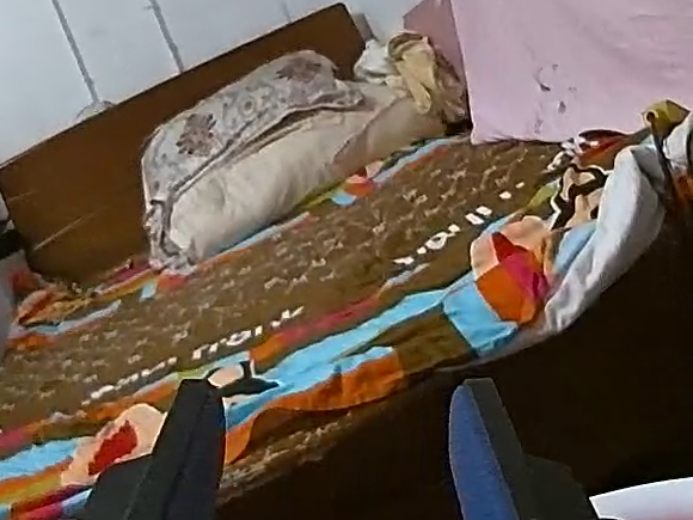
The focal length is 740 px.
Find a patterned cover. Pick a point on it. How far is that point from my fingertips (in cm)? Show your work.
Where the fingertips would meet: at (330, 412), depth ≈ 12.9 cm
Patterned cover: at (295, 83), depth ≈ 218.6 cm
Forward = object depth − fingertip depth = 218.6 − 12.9 = 205.7 cm
Right of the fingertips ≈ -8.8 cm
Down from the fingertips ≈ -41.6 cm
Total distance = √(forward² + right² + down²) = √(205.7² + (-8.8)² + (-41.6)²) = 210.0 cm
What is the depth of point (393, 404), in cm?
67.2
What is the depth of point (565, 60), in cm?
144.6
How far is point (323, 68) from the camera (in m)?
2.233
